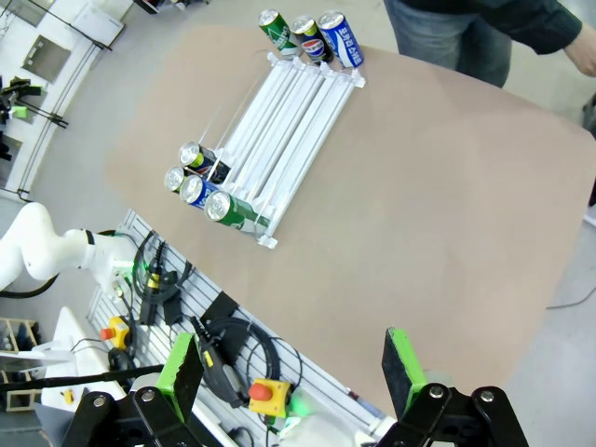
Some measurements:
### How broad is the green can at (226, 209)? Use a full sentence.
In reality, the green can at (226, 209) is 4.6 cm wide.

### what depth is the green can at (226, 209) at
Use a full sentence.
Measured from the camera, the green can at (226, 209) is 52.2 cm away.

